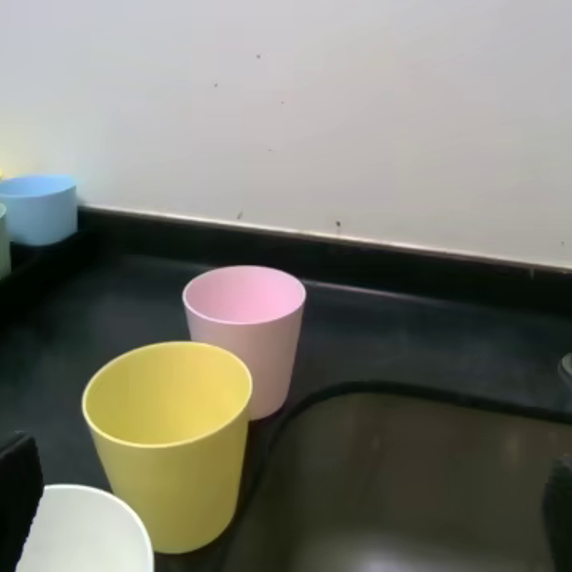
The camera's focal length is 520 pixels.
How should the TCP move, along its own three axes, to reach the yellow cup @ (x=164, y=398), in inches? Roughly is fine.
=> 3in left, 4in down, 6in forward.
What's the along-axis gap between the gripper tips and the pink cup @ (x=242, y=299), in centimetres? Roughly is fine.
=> About 24cm.
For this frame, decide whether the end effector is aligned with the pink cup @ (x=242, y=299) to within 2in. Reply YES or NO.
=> NO.
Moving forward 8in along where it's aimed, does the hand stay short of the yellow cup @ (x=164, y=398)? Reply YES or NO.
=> NO.
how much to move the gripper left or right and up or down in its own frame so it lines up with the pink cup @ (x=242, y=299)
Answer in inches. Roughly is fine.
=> 2in left, 4in down.
